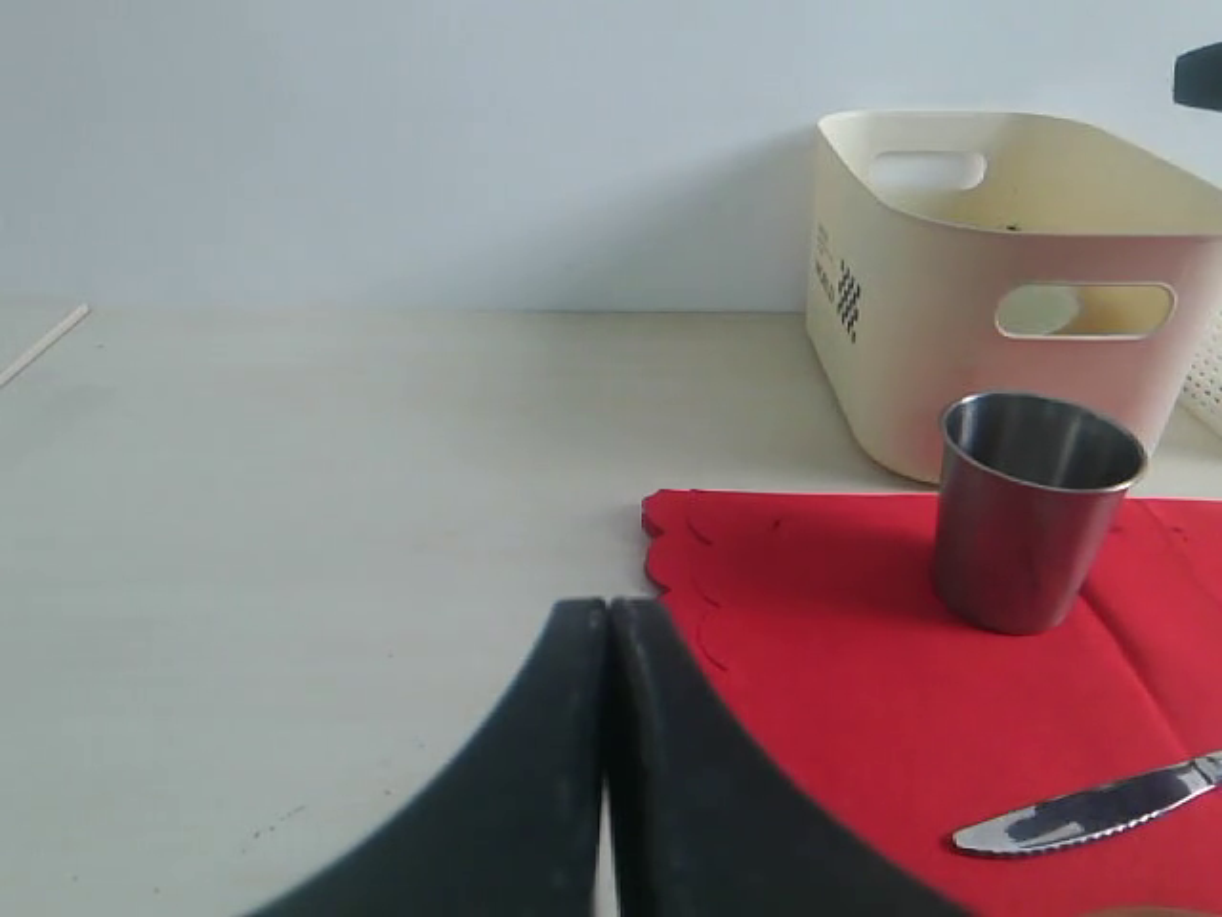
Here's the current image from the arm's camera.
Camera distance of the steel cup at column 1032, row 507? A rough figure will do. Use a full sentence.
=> The steel cup at column 1032, row 507 sits 34 centimetres from the camera.
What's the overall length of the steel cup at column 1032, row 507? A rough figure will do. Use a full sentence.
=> The physical length of the steel cup at column 1032, row 507 comes to roughly 10 centimetres.
